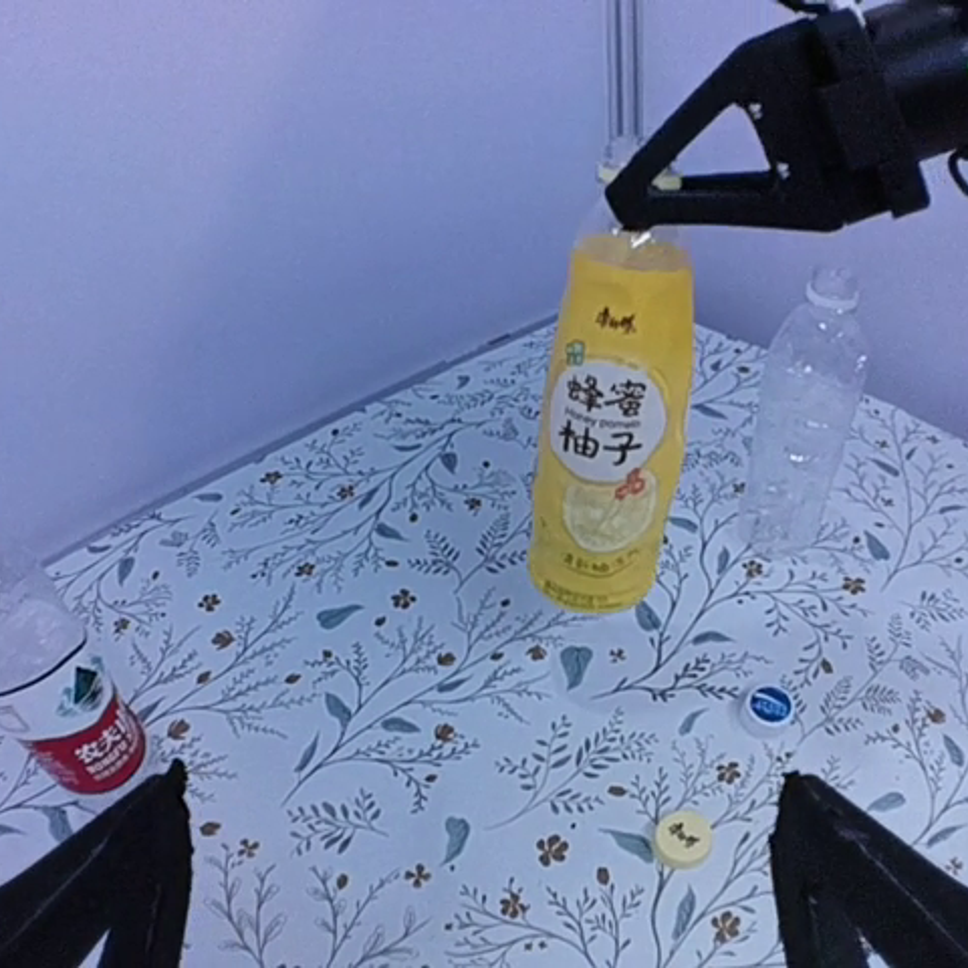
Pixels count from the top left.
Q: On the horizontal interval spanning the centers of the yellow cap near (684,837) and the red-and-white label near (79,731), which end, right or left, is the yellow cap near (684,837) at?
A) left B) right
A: B
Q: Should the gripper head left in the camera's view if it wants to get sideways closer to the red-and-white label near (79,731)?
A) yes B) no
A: A
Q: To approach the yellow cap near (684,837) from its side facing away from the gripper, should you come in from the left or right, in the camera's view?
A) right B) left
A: A
